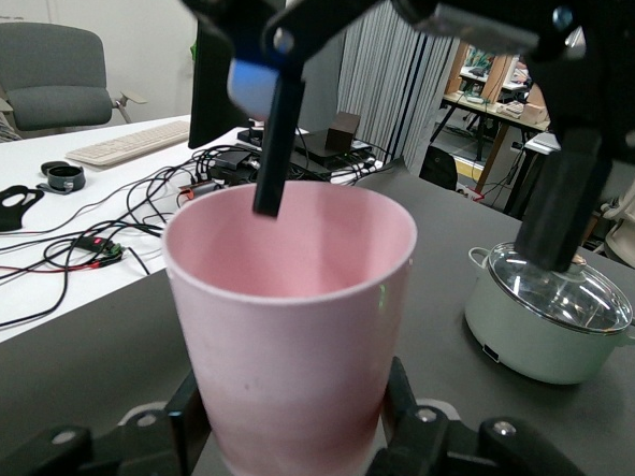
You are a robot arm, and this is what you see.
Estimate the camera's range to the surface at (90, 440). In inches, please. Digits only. 4
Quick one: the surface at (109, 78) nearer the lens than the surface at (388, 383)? no
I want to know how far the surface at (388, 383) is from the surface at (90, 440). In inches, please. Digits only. 3
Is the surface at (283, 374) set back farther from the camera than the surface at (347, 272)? no
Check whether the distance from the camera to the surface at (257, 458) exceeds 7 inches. no
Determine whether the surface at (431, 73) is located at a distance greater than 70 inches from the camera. no
